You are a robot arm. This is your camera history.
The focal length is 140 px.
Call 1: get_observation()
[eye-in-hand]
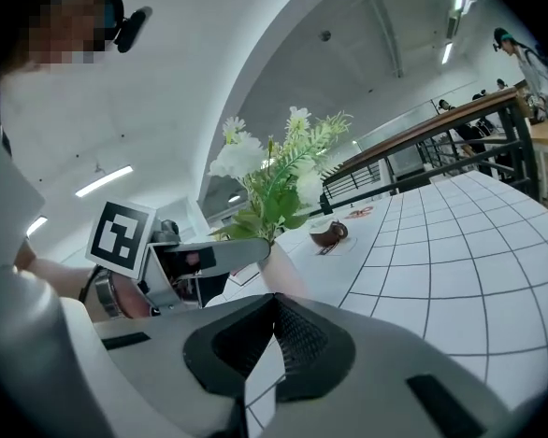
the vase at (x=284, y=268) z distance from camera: 19 centimetres
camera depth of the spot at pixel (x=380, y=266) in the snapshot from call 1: 20 centimetres
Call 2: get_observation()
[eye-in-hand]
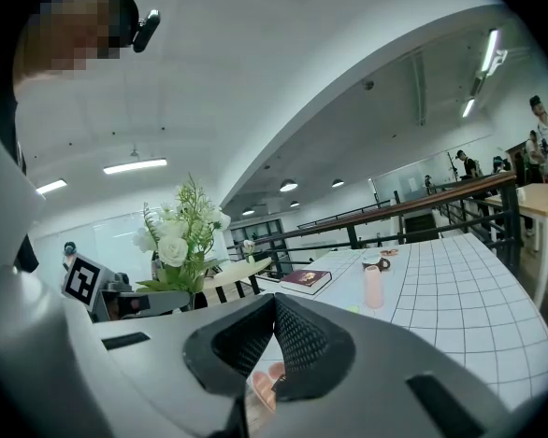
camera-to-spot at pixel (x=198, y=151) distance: 316 centimetres
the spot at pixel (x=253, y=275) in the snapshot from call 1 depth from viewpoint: 45 centimetres
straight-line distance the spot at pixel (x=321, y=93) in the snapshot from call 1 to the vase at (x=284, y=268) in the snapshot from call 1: 442 centimetres
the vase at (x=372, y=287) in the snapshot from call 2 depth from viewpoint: 33 centimetres
